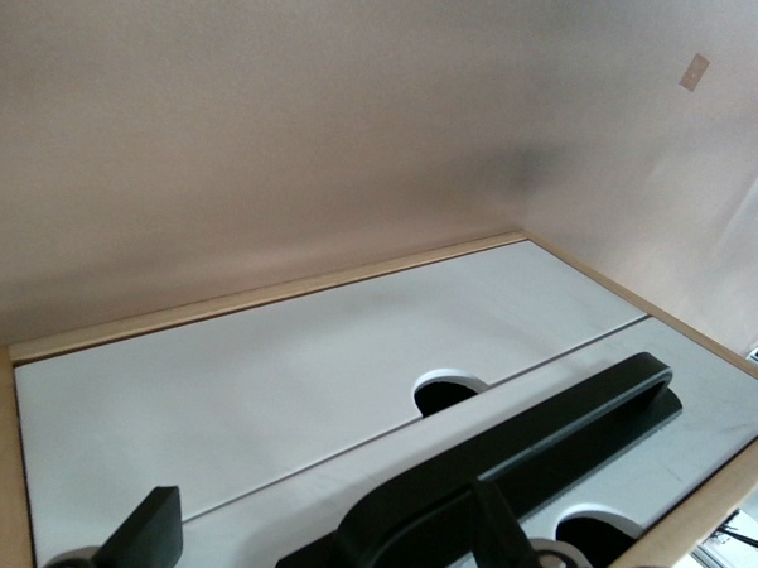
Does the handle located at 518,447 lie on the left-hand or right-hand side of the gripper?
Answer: right
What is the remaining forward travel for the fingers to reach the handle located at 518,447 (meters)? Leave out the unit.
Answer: 0.014
